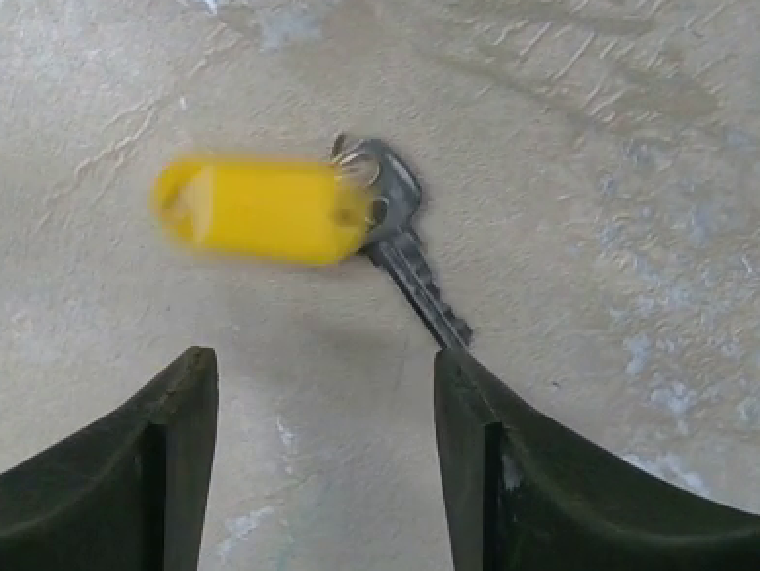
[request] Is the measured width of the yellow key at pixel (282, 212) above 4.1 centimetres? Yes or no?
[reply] no
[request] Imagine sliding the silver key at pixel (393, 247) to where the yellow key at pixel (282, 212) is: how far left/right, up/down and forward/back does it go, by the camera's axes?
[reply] left by 2.4 centimetres, then up by 0.7 centimetres, then back by 0.8 centimetres
